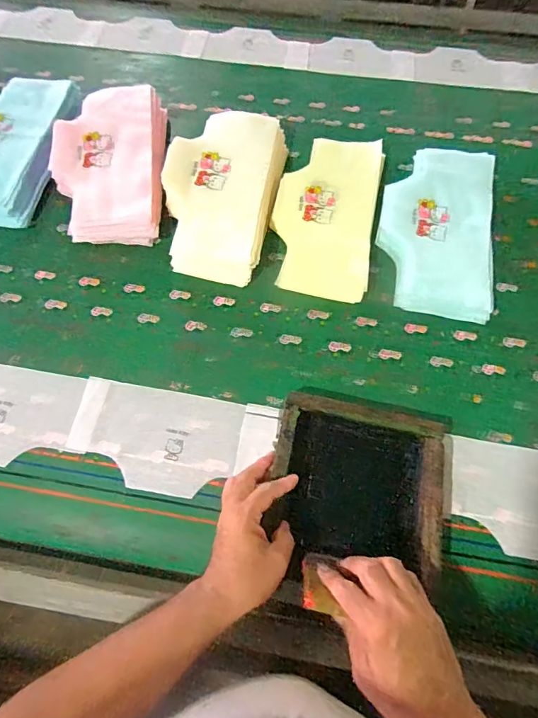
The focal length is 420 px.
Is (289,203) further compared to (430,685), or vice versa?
(289,203)

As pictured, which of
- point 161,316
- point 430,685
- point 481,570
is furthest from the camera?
point 161,316

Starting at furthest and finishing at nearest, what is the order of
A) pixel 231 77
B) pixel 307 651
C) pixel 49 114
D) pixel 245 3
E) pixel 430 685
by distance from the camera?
pixel 245 3, pixel 231 77, pixel 49 114, pixel 307 651, pixel 430 685

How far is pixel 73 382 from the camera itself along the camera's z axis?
25.27 inches

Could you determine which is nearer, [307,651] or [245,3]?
[307,651]

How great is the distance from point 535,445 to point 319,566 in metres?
0.35

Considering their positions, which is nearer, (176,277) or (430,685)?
(430,685)

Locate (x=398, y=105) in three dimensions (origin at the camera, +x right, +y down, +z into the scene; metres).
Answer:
(0.279, -0.549, 0.877)

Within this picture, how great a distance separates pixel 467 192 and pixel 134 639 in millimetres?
803

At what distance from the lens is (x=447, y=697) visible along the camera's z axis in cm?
38.6

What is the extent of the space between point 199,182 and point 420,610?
2.130 feet

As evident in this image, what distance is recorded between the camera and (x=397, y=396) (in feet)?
2.07

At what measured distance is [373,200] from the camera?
73.4 cm

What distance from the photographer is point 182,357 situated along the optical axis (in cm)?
64.3

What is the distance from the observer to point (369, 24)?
1294mm

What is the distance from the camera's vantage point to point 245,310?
67.2 centimetres

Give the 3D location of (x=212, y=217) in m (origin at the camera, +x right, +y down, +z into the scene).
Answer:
(-0.092, -0.231, 0.665)

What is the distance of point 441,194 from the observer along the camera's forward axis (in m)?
0.74

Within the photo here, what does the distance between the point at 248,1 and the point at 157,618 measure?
1572 millimetres

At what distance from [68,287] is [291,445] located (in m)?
0.45

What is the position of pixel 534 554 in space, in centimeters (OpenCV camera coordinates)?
(33.2, 24.2, 56.1)

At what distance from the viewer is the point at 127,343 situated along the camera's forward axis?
25.82 inches

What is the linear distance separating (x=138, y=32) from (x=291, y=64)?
0.42m
